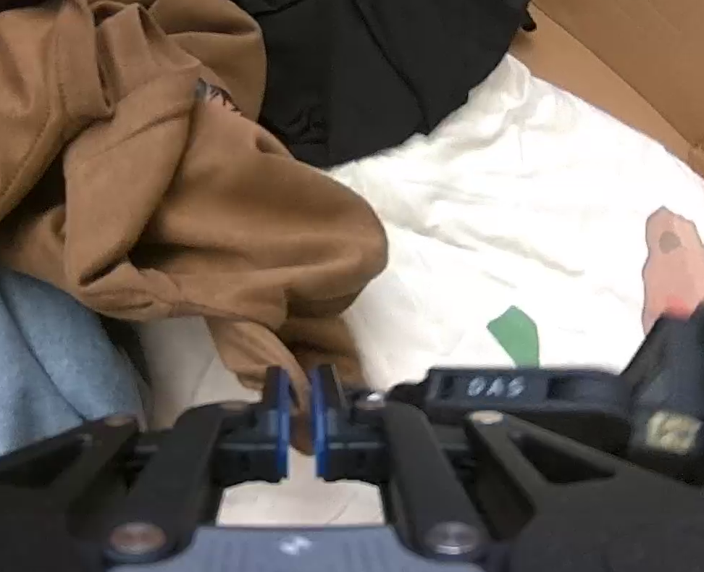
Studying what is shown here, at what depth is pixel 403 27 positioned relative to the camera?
37.9 centimetres

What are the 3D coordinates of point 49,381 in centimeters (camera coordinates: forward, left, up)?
(24.1, 15.3, -5.1)

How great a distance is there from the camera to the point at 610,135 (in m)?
0.51

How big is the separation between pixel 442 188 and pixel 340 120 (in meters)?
0.10

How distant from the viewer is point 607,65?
61.0cm

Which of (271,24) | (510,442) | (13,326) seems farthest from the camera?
(271,24)

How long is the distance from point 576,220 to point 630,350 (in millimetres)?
125

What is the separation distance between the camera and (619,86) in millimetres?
604

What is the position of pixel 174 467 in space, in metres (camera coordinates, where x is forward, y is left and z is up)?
(0.076, 0.027, -0.028)

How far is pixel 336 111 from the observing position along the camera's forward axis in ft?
1.23

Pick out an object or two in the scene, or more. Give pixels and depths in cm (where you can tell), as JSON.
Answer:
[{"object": "brown garment", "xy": [149, 149]}, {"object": "white sheet", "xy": [539, 192], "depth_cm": 44.7}]

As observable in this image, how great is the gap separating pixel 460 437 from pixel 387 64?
34.7cm

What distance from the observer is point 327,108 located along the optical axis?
37.4 centimetres

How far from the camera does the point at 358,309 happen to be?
1.192 ft

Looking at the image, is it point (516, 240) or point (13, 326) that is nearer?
point (13, 326)

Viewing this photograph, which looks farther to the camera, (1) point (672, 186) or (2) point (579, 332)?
(1) point (672, 186)

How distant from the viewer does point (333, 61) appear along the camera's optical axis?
0.37 m

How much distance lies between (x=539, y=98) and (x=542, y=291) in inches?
8.00
